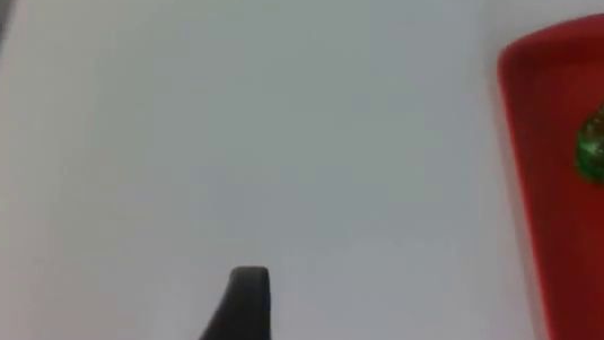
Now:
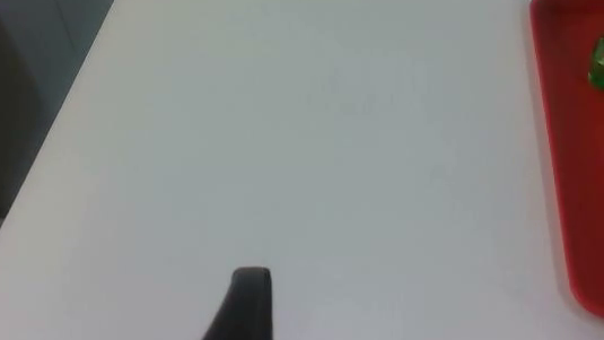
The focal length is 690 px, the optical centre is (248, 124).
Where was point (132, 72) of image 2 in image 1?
[14, 191]
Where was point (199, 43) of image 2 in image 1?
[97, 139]
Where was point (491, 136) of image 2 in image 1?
[464, 258]
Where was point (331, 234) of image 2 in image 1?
out of view
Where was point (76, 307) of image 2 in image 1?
out of view
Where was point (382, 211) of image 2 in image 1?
out of view
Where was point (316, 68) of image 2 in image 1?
[245, 167]
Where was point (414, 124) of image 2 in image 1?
[370, 247]
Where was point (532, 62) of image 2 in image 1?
[506, 142]
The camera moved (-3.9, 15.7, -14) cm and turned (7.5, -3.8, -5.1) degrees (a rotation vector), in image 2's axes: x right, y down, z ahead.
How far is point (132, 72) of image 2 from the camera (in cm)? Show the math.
Match in image 1: (14, 191)
Lens distortion: small
Without the rotation = (14, 191) rotated by (-7.5, 3.8, 5.1) degrees = (51, 262)
Parallax in y = 262 - 72 = 190 px
Pixels from centre = 262 - 124 = 138 px
Depth = (focal length * move down - pixels from centre * move ahead) / parallax = (690 * 15.7 - 138 * (-14)) / 190 = (10833 - (-1932)) / 190 = 12765 / 190 = 67.2 cm
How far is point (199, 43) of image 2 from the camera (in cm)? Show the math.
Match in image 1: (97, 139)
Lens distortion: small
Without the rotation = (97, 139) rotated by (-7.5, 3.8, 5.1) degrees = (138, 218)
Parallax in y = 218 - 43 = 175 px
Pixels from centre = 218 - 124 = 94 px
Depth = (focal length * move down - pixels from centre * move ahead) / parallax = (690 * 15.7 - 94 * (-14)) / 175 = (10833 - (-1316)) / 175 = 12149 / 175 = 69.4 cm
